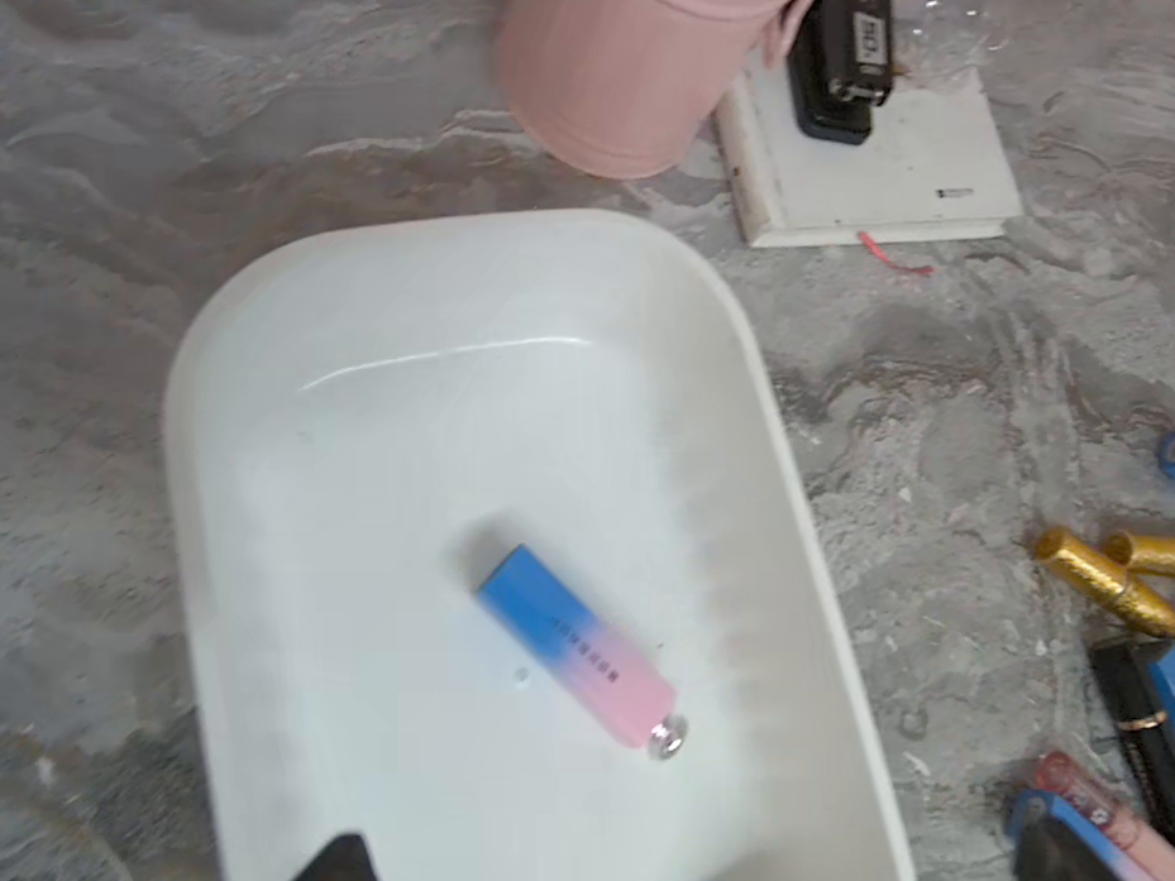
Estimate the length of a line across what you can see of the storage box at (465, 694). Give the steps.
True size: about 16.5 cm
Opposite edges: (201, 735), (847, 635)
Apparent size = sqrt((847 - 201)^2 + (735 - 635)^2) = 654 px
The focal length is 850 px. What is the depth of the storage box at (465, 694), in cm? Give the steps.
Distance from the camera = focal length * true size / apparent size = 850 * 16.5 / 654 = 21.4 cm
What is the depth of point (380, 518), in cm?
27.1
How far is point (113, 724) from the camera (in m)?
0.233
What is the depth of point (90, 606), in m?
0.238
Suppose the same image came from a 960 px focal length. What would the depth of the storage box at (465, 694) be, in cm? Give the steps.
Distance from the camera = focal length * true size / apparent size = 960 * 16.5 / 654 = 24.2 cm
